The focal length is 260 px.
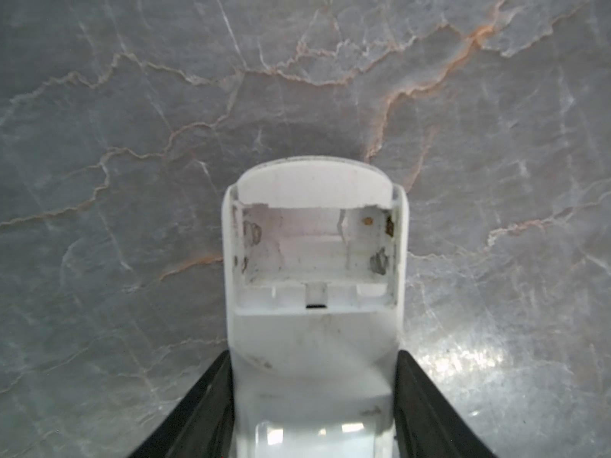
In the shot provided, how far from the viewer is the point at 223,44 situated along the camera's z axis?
83 mm

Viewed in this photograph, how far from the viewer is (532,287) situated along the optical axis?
0.099 metres

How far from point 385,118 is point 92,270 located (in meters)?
0.116

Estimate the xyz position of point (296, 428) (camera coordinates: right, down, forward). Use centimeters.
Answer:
(-0.3, 6.1, 8.6)

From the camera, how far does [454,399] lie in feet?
0.349

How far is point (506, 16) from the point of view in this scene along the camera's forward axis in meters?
0.083

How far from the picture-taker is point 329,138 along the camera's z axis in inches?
3.49

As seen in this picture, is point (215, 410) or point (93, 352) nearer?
point (215, 410)

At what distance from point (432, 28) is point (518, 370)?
0.422ft

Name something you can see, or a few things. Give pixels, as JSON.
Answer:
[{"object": "emptied white remote", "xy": [312, 336]}]

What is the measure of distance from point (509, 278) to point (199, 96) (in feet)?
0.428

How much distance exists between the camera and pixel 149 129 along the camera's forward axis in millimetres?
87

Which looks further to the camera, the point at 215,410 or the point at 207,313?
the point at 207,313

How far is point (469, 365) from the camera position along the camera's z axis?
10.4 centimetres

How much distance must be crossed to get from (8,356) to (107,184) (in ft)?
0.235

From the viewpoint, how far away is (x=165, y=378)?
102 mm

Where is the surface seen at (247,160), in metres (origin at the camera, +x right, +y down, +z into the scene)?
(-0.020, -0.023, 0.089)
